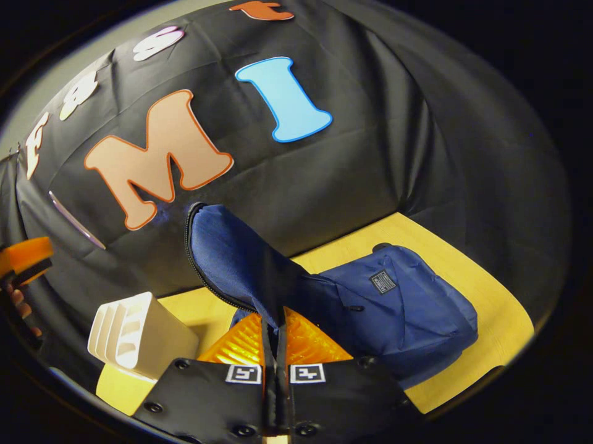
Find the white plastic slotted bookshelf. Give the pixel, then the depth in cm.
x=138, y=335, 21.1 cm
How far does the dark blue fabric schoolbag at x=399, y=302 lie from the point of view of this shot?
I'd say 26.2 cm.
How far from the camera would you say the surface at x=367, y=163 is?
50.6 cm or so.
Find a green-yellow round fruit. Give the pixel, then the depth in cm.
I don't see any green-yellow round fruit in this image.
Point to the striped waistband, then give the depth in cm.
This photo doesn't show any striped waistband.
